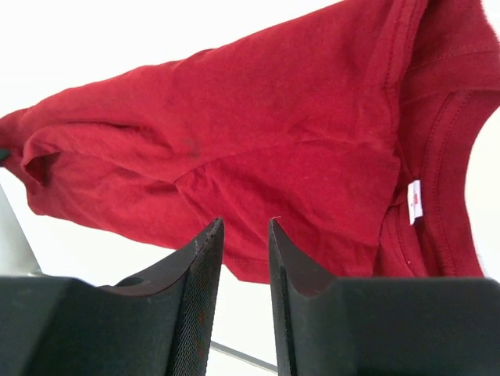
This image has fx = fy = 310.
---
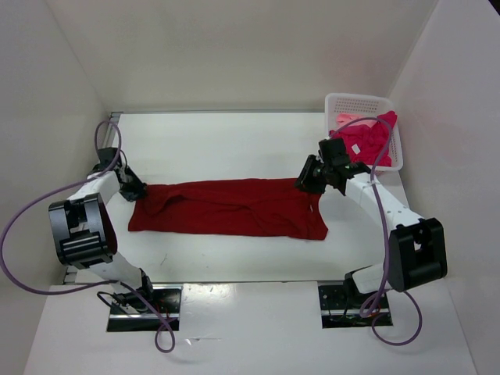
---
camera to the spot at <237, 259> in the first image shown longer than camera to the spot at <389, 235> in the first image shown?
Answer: Yes.
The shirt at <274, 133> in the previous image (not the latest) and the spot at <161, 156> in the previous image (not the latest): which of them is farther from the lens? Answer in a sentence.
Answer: Measured from the camera, the farther of the shirt at <274, 133> in the previous image (not the latest) and the spot at <161, 156> in the previous image (not the latest) is the spot at <161, 156> in the previous image (not the latest).
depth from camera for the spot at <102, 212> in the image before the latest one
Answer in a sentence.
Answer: The estimated depth of the spot at <102, 212> in the image before the latest one from the camera is 42.3 centimeters.
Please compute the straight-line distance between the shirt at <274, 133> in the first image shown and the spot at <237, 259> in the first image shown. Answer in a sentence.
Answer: The spot at <237, 259> in the first image shown lies at a distance from the shirt at <274, 133> in the first image shown of about 13.0 centimeters.
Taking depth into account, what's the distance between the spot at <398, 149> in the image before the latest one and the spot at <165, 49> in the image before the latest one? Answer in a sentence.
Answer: The direct distance between the spot at <398, 149> in the image before the latest one and the spot at <165, 49> in the image before the latest one works out to 21.7 centimeters.
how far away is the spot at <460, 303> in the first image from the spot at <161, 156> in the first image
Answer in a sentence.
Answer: The straight-line distance between the spot at <161, 156> in the first image and the spot at <460, 303> in the first image is 30.2 centimeters.
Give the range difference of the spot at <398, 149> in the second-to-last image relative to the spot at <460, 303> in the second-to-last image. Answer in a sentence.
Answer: The additional distance from the camera to the spot at <398, 149> in the second-to-last image, beyond the spot at <460, 303> in the second-to-last image, is 17.1 centimeters.
